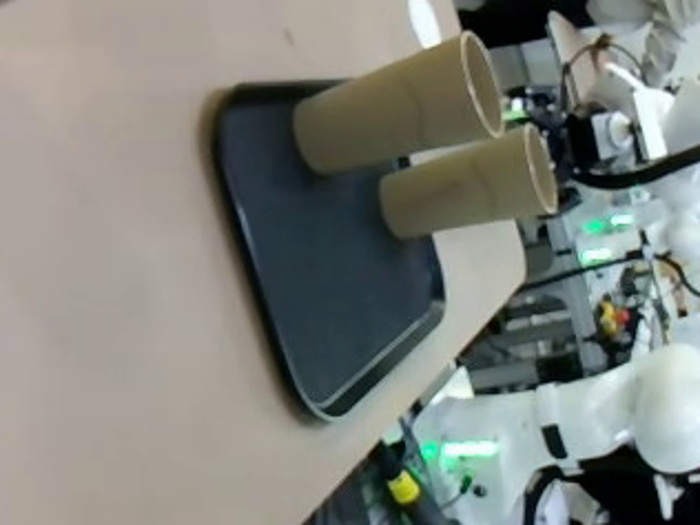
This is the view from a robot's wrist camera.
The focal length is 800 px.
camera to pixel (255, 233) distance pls 582 millimetres
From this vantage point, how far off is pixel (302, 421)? 581 millimetres
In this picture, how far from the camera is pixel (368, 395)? 652 millimetres
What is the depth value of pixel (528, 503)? 1170 millimetres
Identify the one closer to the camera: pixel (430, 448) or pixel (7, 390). pixel (7, 390)
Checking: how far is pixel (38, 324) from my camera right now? 389 millimetres
